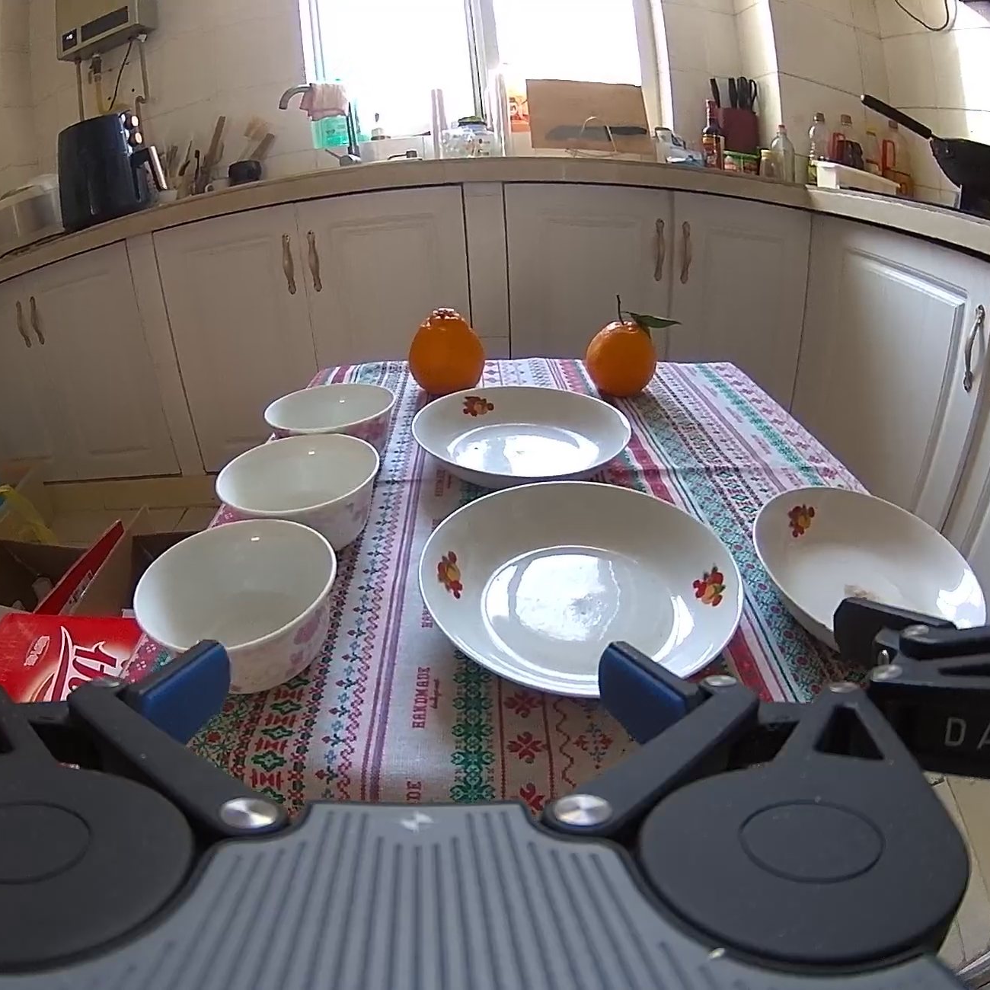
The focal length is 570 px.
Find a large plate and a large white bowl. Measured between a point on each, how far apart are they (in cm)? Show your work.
Large plate: at (508, 435), depth ≈ 50.5 cm
Large white bowl: at (534, 576), depth ≈ 33.7 cm
Offset in the image plane ≈ 10.9 cm
Depth offset = 50.5 - 33.7 = 16.8 cm
Distance = √(offset in the image plane² + depth offset²) = √(10.9² + 16.8²) = 20.0 cm
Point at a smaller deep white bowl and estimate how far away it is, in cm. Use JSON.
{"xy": [317, 483], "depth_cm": 41.4}
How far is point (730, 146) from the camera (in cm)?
119.5
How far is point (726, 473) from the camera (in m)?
0.44
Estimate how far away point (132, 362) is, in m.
1.34
